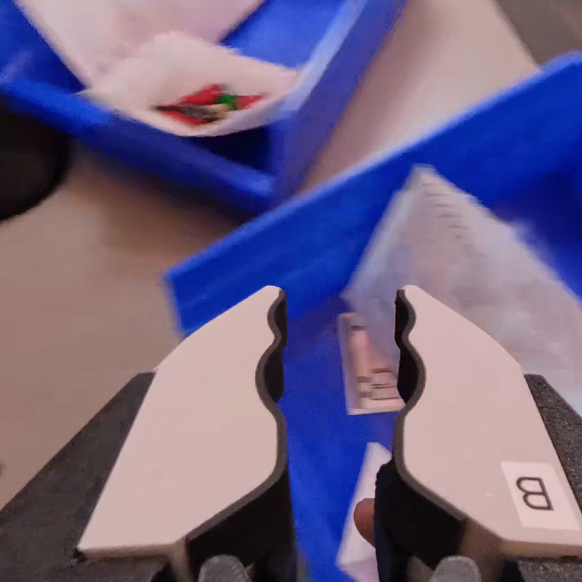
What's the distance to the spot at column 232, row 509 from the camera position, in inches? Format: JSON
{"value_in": 2.6}
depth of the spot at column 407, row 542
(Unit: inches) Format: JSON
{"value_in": 2.8}
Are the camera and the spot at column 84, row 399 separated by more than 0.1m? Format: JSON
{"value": true}
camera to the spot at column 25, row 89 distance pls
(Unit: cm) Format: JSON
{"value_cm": 32.6}
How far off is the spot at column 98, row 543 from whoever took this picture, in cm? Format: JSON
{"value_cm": 6.4}
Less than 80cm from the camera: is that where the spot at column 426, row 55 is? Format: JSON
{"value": true}
